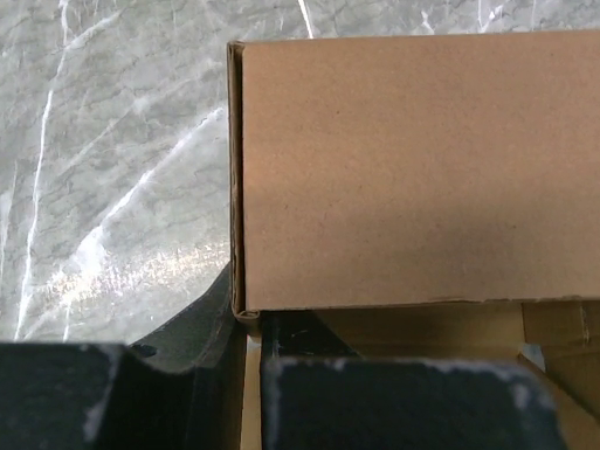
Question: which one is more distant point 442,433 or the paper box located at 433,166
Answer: the paper box located at 433,166

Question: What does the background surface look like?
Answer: Grey marble-look with white veins

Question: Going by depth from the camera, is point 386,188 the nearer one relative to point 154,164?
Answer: yep

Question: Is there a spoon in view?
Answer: No, there isn't

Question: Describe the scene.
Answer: A brown cardboard box with an open section sits on a grey, marble-look surface with white veins. Dark gripper fingers reach in from the bottom of the view, close to the box's edge.

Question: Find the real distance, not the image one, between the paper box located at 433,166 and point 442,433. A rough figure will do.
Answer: That's roughly 3 inches.

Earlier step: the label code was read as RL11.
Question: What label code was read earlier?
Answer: The label code read earlier was RL11.

